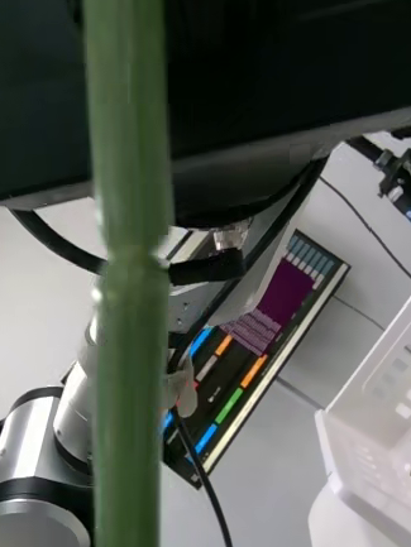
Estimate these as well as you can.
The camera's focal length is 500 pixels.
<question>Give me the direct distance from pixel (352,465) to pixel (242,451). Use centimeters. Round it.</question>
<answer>186</answer>
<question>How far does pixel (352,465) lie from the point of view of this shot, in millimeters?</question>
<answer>550</answer>
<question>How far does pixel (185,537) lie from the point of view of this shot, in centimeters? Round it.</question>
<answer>235</answer>
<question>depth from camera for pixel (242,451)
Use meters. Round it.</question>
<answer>2.30</answer>
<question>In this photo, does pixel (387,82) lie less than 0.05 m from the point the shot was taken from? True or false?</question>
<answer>false</answer>
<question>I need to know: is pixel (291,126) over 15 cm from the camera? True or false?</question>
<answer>false</answer>
